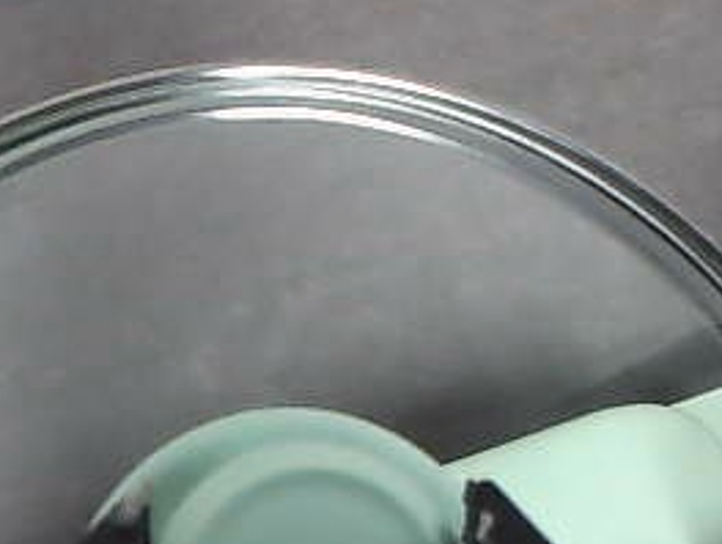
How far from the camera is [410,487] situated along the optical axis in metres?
0.116

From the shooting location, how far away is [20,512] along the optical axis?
1.482 feet

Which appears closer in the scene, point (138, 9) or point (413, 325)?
point (413, 325)

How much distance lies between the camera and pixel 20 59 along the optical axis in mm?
540

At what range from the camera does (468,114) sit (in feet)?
0.572

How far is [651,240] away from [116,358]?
338 millimetres

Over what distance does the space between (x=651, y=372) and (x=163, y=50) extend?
249 mm

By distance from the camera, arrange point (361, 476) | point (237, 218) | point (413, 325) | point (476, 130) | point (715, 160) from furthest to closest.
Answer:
1. point (715, 160)
2. point (413, 325)
3. point (237, 218)
4. point (476, 130)
5. point (361, 476)

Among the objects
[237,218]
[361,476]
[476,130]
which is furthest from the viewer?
[237,218]

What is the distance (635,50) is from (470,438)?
198 mm

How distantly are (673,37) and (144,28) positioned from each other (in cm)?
23.6

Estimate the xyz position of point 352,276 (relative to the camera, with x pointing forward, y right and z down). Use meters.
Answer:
(0.497, -0.003, 0.002)

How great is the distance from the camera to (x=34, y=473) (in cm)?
46.0

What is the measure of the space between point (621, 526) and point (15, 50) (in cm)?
33.4

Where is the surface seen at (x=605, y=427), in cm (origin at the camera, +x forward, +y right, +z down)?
(38.5, 7.4, 4.7)

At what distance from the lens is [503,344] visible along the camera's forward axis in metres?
0.489

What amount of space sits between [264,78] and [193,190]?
0.898 feet

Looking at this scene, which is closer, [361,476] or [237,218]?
[361,476]

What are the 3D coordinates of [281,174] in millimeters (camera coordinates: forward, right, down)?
(439, -28, -35)

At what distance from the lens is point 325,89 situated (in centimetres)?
17.3

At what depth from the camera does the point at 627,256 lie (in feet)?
0.560

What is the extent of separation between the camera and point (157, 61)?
1.788 feet
